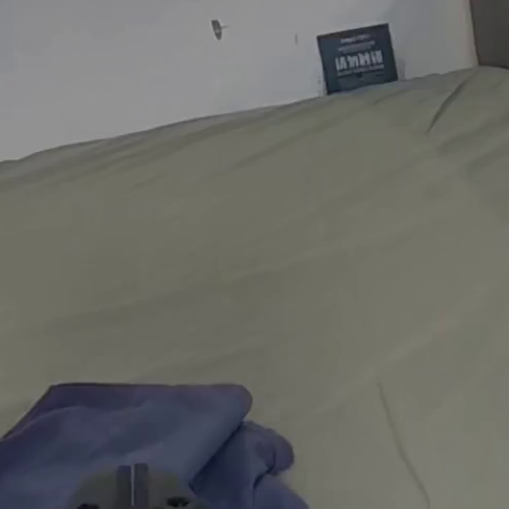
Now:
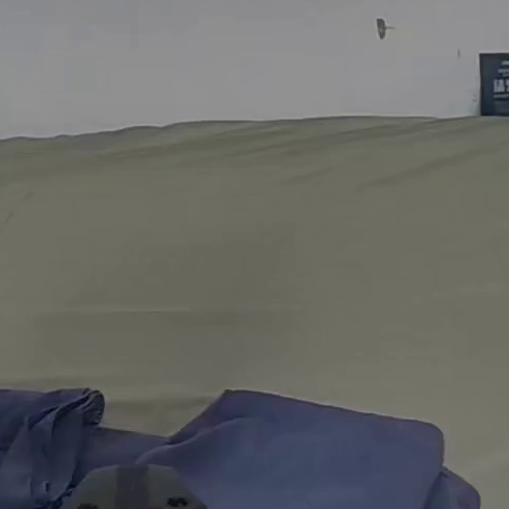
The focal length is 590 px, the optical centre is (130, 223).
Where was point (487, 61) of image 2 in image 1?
[326, 42]
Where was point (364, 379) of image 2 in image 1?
[192, 356]
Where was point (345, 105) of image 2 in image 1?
[194, 108]
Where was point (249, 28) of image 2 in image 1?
[91, 50]
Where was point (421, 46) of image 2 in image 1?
[255, 39]
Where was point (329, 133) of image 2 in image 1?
[176, 137]
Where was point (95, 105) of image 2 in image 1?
out of view
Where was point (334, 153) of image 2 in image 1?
[179, 155]
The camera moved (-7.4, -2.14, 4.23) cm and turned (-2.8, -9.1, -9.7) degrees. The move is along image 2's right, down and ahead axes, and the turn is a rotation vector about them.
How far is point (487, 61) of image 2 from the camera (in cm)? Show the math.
Match in image 1: (326, 42)
Lens distortion: too large to triangulate
Depth ≈ 110.8 cm
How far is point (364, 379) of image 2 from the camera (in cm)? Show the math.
Match in image 1: (192, 356)
Lens distortion: too large to triangulate
Depth ≈ 42.6 cm
